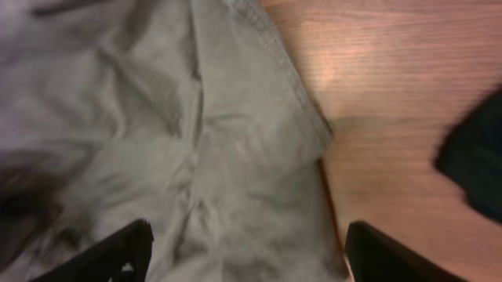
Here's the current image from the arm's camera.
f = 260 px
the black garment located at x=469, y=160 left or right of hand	Right.
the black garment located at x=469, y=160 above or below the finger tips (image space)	Above.
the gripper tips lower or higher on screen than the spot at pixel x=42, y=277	Higher.
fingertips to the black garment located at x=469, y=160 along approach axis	9.3 cm.
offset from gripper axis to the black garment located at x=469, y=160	Right: 16.3 cm, then down: 2.0 cm.
